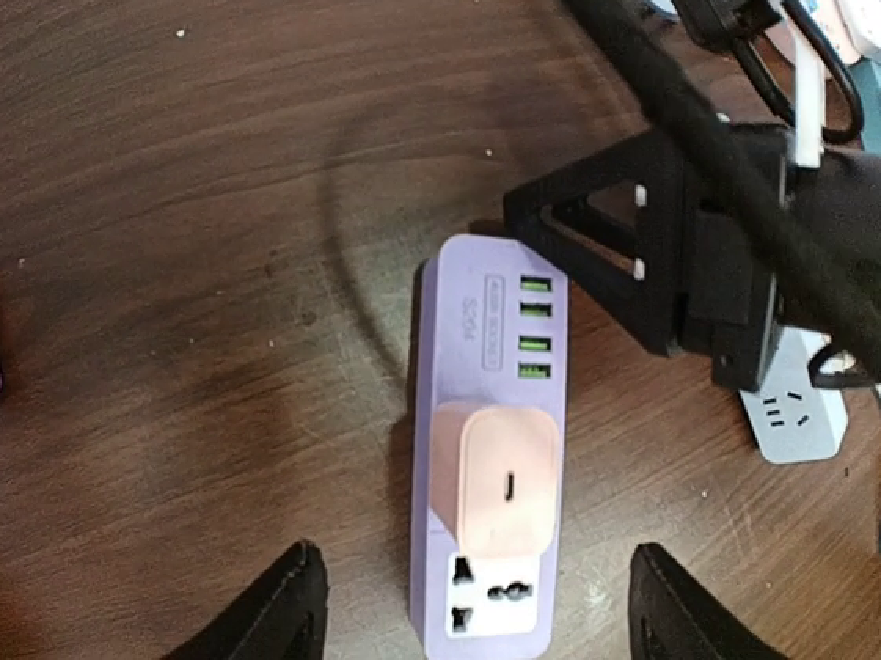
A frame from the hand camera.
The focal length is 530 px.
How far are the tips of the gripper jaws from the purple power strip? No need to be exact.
11cm

